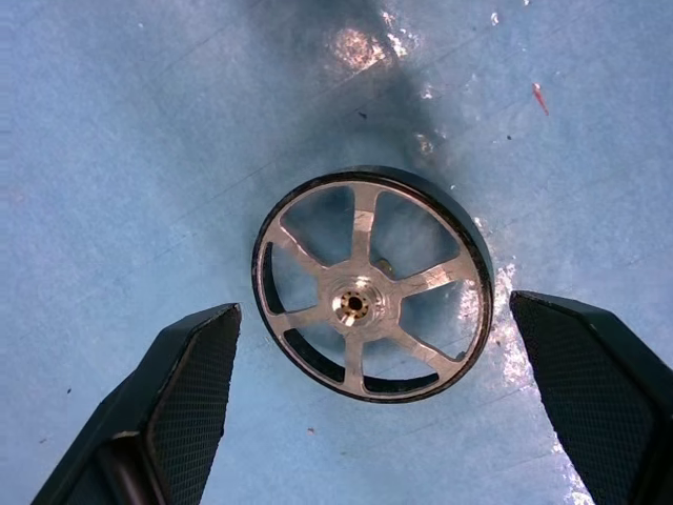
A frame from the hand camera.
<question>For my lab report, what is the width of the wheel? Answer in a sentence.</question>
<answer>I'd put it at 0.081 m.</answer>
